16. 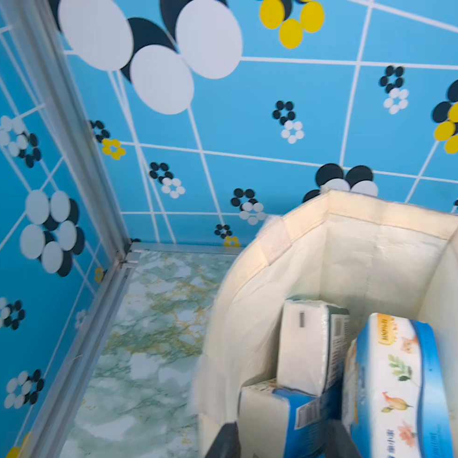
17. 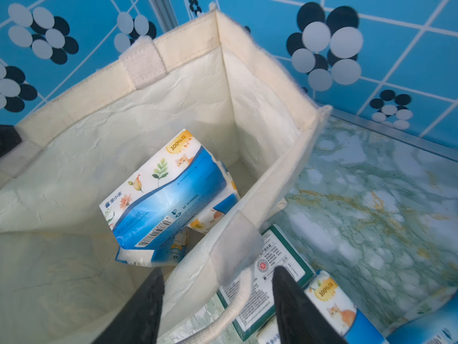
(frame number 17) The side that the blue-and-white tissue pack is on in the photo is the left.
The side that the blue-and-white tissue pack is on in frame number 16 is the right.
